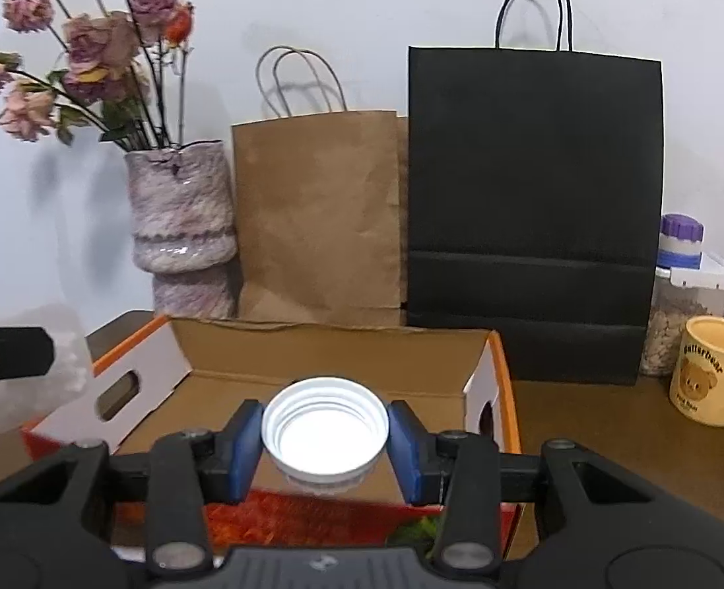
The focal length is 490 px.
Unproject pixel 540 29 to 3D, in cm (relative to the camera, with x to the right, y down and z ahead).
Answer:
(20.8, -29.8, 47.3)

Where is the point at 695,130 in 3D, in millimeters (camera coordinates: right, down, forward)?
(401, -193, 462)

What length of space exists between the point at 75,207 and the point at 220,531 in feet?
2.134

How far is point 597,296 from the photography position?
1.453ft

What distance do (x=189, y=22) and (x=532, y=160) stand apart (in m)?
0.330

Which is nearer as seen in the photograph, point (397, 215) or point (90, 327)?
point (397, 215)

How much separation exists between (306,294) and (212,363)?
13.8cm

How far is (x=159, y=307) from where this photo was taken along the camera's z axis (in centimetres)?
58.0

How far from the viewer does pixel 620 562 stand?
0.051 meters

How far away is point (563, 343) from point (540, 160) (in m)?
0.179

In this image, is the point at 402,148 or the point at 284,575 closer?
the point at 284,575

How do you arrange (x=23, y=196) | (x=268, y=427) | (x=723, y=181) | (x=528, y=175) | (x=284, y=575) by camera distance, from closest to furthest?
(x=284, y=575)
(x=268, y=427)
(x=528, y=175)
(x=723, y=181)
(x=23, y=196)

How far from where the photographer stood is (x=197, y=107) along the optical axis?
23.47 inches

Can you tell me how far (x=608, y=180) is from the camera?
409 mm

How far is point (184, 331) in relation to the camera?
0.481 meters

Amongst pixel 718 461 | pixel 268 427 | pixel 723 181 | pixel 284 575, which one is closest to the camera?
pixel 284 575

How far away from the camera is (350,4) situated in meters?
0.509

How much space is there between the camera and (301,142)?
1.733ft

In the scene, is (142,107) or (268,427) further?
(142,107)

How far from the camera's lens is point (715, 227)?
19.36 inches

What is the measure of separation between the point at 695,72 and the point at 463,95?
313 millimetres

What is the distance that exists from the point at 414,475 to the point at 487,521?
3.6 centimetres

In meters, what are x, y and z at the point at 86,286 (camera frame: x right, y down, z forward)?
(-0.468, -0.013, 0.745)
